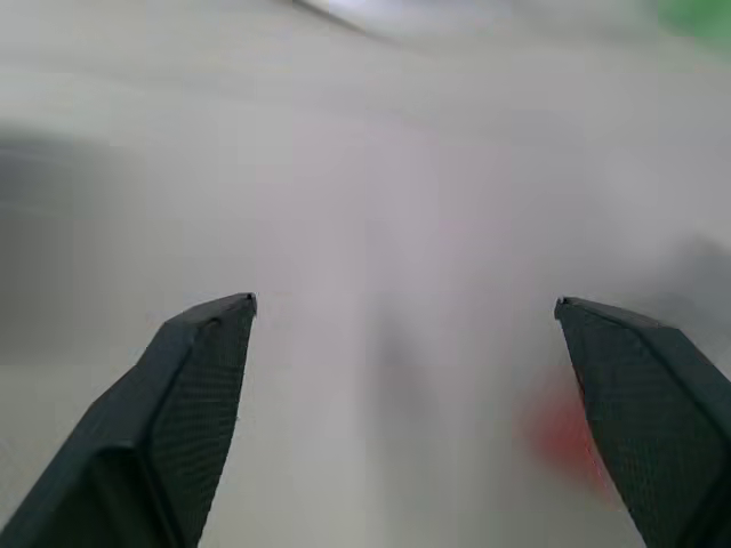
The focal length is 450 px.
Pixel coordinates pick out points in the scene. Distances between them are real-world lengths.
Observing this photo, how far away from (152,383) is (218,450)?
22mm

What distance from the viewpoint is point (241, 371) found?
9.1cm

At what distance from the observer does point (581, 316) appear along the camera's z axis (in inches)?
3.56

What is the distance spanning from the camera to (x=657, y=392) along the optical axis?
0.066 meters

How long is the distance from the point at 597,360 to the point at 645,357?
1.5 centimetres

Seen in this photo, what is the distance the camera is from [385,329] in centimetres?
18.0

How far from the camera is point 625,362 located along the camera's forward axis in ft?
0.244

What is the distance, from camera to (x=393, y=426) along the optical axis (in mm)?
154

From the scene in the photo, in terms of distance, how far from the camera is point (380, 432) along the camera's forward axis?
153 mm

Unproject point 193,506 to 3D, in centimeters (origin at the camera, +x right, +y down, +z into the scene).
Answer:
(-2.5, 3.5, 6.7)

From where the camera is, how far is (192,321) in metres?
0.074

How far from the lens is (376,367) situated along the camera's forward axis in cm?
17.0

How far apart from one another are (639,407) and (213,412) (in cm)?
6.8

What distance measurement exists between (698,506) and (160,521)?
0.235 ft

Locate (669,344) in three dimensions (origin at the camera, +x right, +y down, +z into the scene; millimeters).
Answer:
(48, 11, 69)

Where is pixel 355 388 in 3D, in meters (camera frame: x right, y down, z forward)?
(-0.001, 0.042, 0.163)
